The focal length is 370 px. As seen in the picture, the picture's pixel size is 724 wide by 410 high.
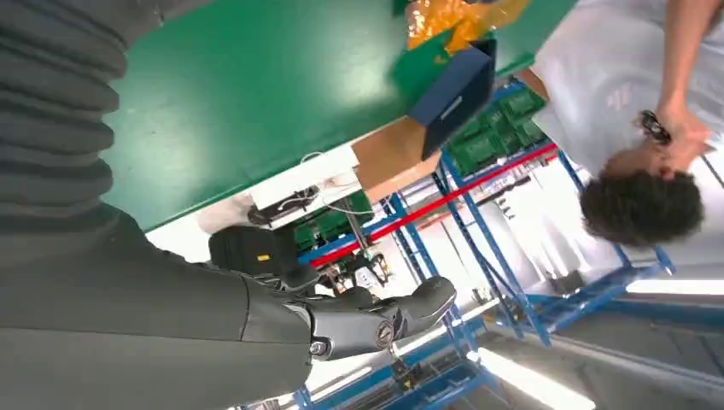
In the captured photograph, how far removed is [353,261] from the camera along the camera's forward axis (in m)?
3.97

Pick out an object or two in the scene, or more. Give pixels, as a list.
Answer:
- blue folder (452, 95)
- person (640, 128)
